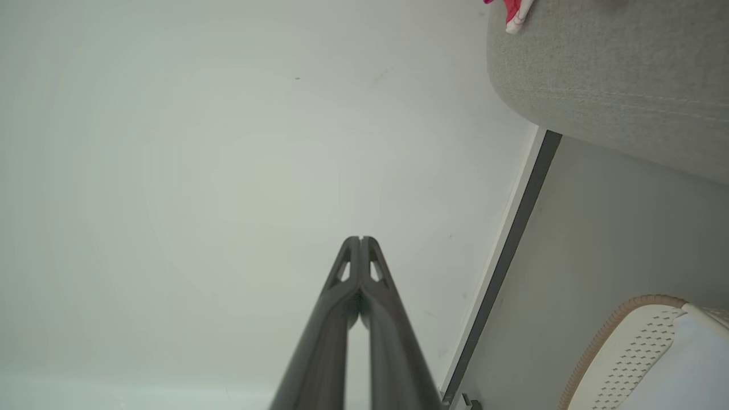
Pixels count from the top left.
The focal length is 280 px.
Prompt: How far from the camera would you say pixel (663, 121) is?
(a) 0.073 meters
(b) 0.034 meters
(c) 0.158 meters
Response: (c) 0.158 meters

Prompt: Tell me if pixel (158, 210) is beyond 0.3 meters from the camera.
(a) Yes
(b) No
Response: (a) Yes

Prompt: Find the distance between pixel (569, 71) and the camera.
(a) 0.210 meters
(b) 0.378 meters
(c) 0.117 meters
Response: (a) 0.210 meters

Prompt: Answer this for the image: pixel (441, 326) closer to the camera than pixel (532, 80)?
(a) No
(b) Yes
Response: (a) No

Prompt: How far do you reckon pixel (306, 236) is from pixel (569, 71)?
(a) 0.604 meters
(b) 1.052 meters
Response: (a) 0.604 meters

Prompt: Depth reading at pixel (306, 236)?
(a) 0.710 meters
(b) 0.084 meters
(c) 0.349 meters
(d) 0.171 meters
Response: (a) 0.710 meters

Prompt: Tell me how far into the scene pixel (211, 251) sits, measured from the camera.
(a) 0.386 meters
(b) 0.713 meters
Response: (b) 0.713 meters

